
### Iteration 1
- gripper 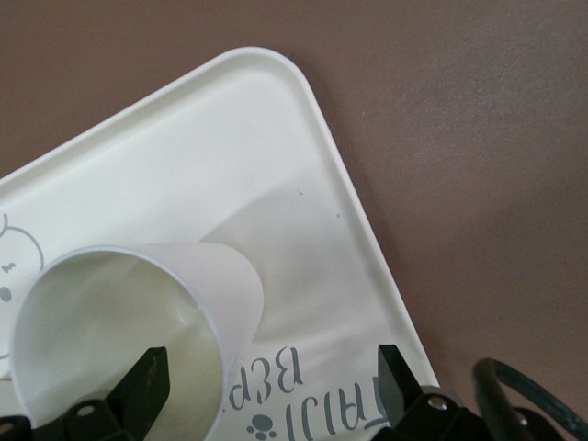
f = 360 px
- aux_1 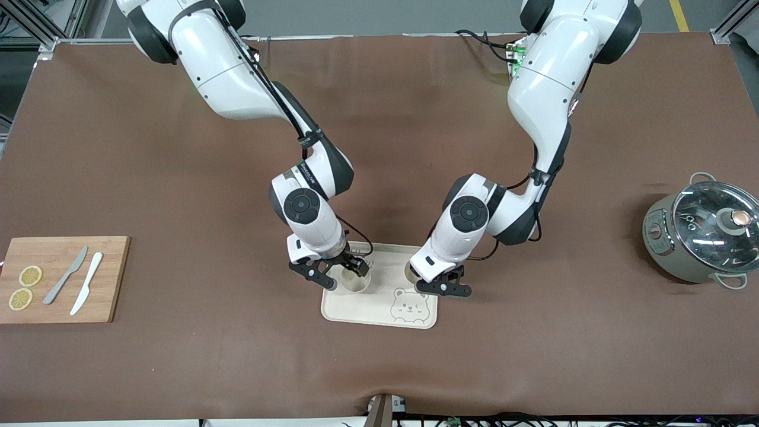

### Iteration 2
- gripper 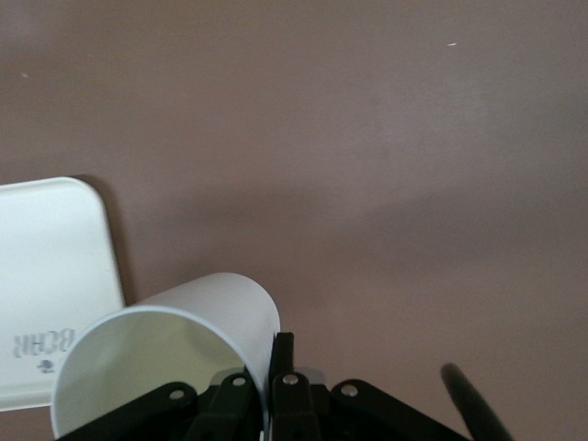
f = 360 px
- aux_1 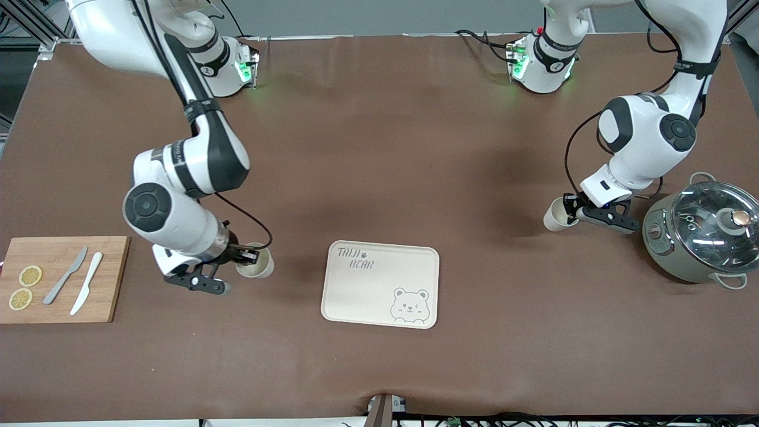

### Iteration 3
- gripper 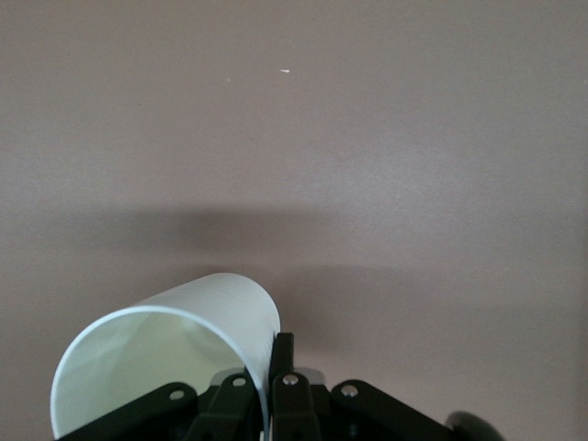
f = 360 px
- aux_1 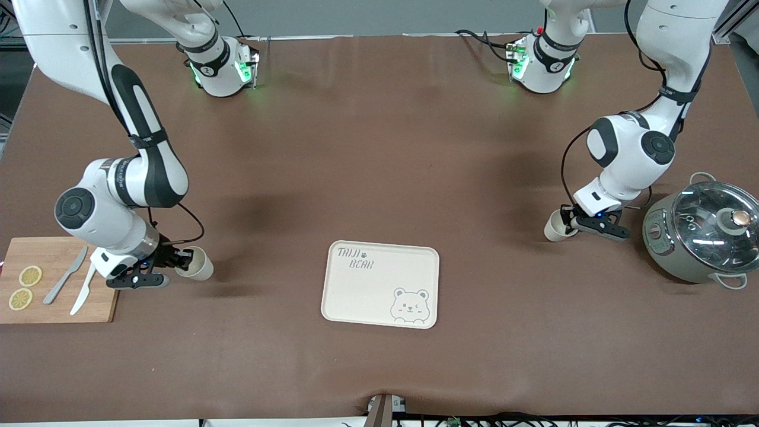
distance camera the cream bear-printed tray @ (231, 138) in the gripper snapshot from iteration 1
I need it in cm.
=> 18.5 cm
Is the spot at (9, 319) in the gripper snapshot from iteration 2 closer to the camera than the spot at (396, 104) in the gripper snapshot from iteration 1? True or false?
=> false
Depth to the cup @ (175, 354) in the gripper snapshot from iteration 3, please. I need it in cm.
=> 18.5 cm
